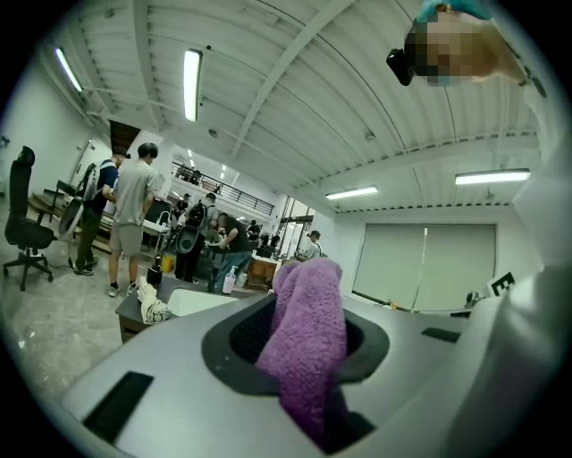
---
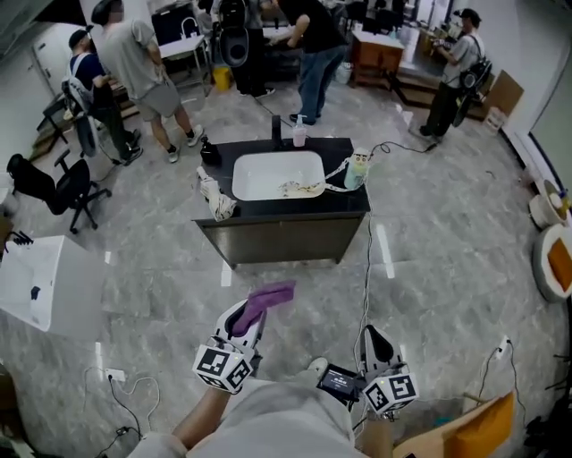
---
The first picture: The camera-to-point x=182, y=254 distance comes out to 1.96 m.
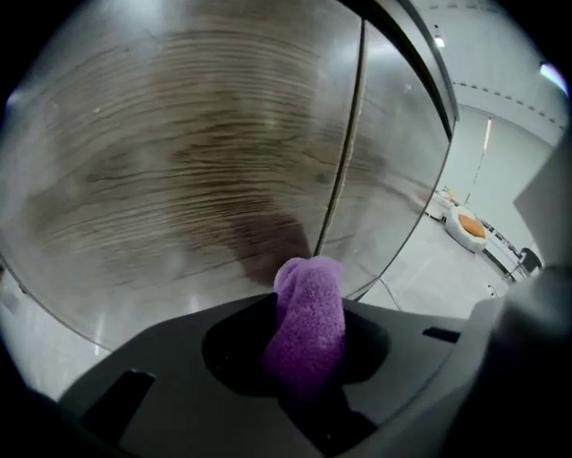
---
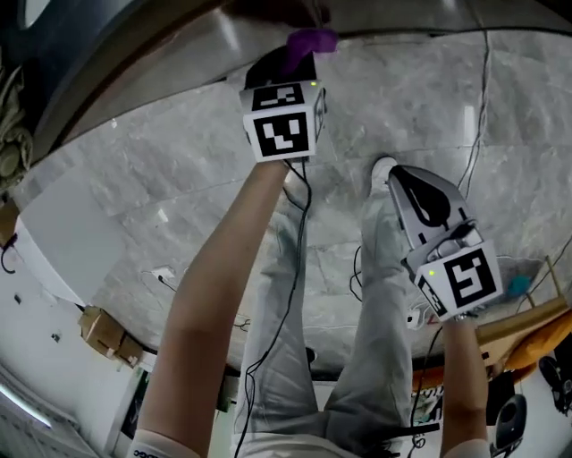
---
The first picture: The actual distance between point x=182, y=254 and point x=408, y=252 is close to 4.83 m.
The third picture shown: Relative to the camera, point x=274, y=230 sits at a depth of 0.09 m.
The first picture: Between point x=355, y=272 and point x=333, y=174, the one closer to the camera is point x=333, y=174.
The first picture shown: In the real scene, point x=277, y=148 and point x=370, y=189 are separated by 1.85 m, point to point.
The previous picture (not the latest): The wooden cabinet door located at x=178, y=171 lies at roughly 0.05 m from the camera.
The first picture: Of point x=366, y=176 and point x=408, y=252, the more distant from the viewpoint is point x=408, y=252.
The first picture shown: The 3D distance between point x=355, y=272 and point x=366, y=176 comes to 2.74 m.
